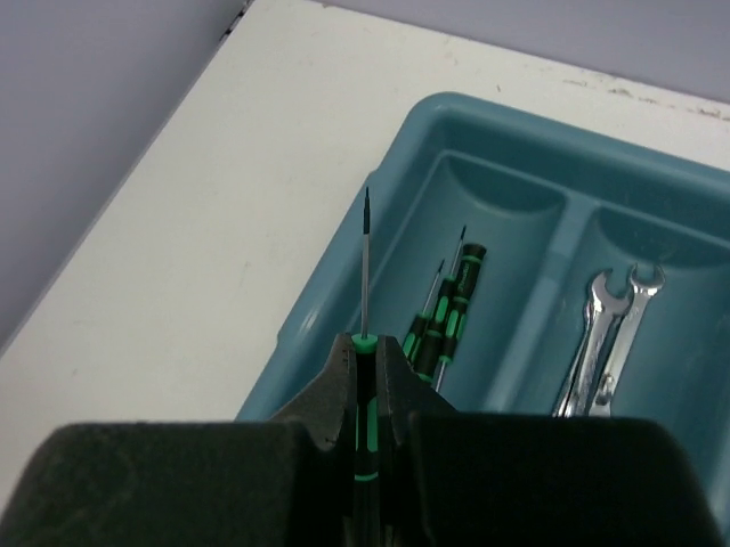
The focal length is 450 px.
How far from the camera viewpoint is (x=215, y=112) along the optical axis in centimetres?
48.3

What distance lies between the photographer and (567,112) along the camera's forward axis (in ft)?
1.36

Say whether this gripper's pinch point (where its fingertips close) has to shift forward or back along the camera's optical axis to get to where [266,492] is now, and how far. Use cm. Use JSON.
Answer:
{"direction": "back", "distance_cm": 11.7}

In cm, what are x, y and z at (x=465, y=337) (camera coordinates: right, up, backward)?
(7.5, -4.8, -35.3)

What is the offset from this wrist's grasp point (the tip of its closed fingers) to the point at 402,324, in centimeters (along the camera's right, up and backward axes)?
(2.8, -1.6, -21.7)

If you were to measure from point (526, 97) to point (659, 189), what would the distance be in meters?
0.18

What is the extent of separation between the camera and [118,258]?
438 mm

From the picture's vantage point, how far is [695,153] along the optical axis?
15.03 inches

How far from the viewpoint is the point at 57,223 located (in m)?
0.47

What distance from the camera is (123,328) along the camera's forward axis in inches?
16.16

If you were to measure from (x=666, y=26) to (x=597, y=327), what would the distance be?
0.842ft

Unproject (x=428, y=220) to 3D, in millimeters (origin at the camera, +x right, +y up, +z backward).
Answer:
(48, 47, -374)

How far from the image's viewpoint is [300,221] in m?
0.42

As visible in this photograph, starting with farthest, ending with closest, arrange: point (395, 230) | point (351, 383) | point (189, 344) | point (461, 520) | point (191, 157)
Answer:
1. point (191, 157)
2. point (189, 344)
3. point (395, 230)
4. point (351, 383)
5. point (461, 520)

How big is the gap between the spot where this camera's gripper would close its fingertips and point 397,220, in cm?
19.8

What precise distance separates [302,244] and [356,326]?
0.12m

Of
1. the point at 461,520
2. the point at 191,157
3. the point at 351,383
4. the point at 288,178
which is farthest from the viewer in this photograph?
the point at 191,157

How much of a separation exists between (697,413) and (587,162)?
0.17 metres

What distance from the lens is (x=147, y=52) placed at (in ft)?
1.61

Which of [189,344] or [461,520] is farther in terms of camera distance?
[189,344]

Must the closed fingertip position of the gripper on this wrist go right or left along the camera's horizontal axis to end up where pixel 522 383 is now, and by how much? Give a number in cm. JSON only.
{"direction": "right", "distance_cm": 9.5}

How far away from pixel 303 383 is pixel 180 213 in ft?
0.82

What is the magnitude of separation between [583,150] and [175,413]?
37.6 cm

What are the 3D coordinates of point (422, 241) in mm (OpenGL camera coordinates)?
(43, 30, -374)

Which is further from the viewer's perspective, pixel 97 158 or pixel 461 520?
pixel 97 158

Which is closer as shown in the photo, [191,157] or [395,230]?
[395,230]

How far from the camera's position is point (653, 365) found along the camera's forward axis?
1.053 feet
